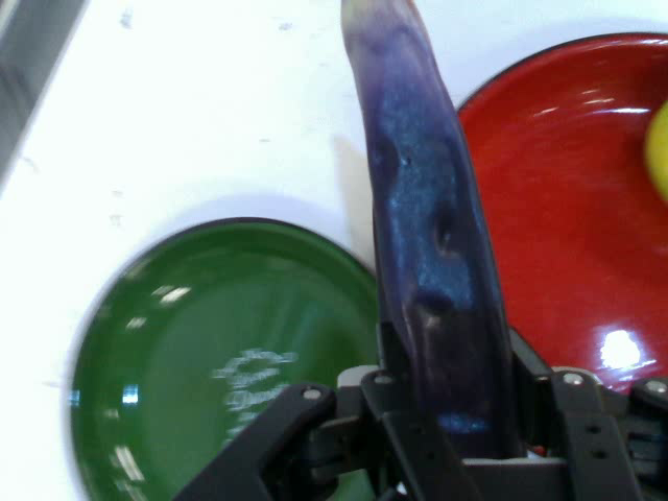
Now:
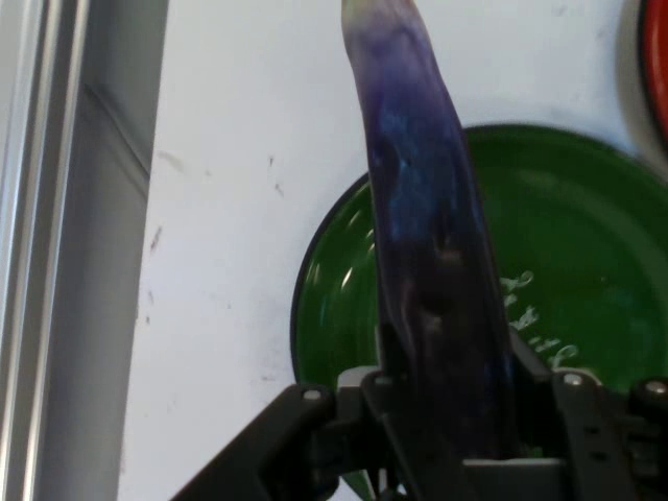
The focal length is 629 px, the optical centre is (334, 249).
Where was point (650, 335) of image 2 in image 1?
hidden
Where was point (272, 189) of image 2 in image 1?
[108, 219]
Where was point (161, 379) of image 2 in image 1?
out of view
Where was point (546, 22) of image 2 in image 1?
[364, 155]
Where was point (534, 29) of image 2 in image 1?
[354, 158]
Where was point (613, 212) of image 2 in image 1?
[362, 322]
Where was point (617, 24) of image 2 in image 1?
hidden
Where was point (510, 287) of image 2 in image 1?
[271, 362]
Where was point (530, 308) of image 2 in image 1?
[280, 384]
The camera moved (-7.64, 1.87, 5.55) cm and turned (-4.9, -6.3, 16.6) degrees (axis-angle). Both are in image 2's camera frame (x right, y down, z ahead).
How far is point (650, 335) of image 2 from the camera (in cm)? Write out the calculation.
Same point in image 1: hidden, so can't triangulate
Depth by eye ≈ 32.2 cm
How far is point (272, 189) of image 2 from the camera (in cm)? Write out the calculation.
Same point in image 1: (108, 219)
Lens distortion: small
Without the rotation = (108, 219) rotated by (4.9, 6.3, -16.6) degrees = (175, 222)
Shift in x = 175 − 272 = -97 px
Pixels from centre = 175 − 334 = -159 px
Depth = (focal length × move right − pixels from centre × move ahead) / shift = (629 × (-7.64) − (-159) × 5.55) / (-97) = (-4805.56 − (-882.45)) / (-97) = -3923.11 / (-97) = 40.4 cm
